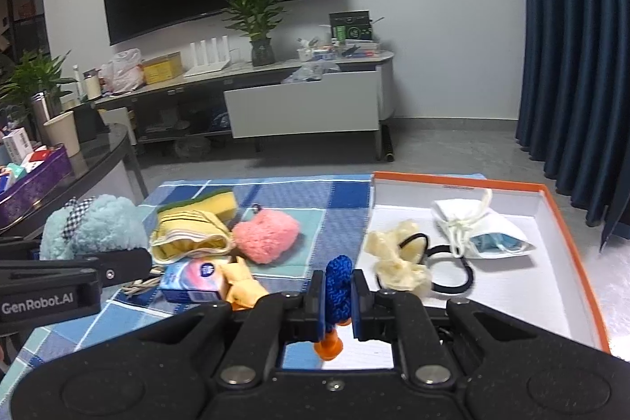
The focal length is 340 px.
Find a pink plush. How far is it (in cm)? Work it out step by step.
Pixel: (266, 236)
Edges: (245, 256), (284, 211)
Size in the image = √((284 − 245)² + (256 − 211)²) = 60 px
Physical size ≈ 6.8 cm
Depth = focal length × physical size ÷ size in the image = 340 × 6.8 ÷ 60 = 38.5 cm
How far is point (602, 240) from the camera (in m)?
0.809
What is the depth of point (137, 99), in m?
1.390
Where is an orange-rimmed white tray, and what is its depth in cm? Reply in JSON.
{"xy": [530, 291], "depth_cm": 29.0}
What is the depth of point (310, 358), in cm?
25.9
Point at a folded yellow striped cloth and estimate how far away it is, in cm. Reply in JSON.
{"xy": [190, 234], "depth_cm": 32.9}
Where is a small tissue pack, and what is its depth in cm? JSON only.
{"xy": [192, 278], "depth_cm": 32.0}
